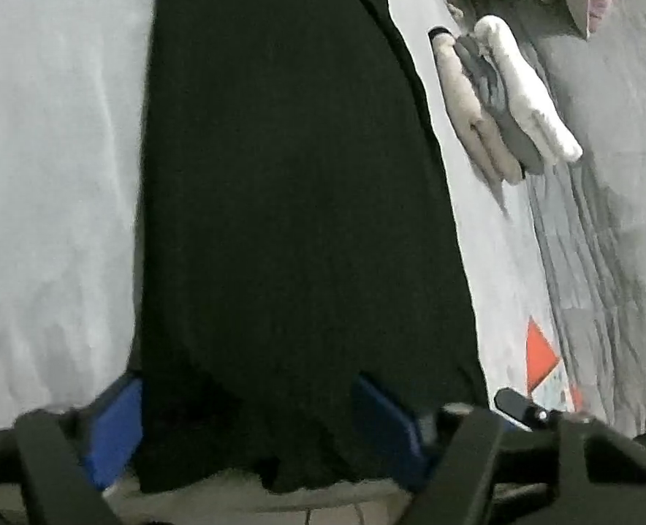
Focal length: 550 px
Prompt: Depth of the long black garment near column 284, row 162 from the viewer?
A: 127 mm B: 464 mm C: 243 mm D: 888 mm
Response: C

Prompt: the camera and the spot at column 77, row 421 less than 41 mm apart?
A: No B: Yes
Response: A

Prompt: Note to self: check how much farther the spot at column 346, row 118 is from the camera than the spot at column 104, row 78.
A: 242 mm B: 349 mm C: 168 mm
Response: C

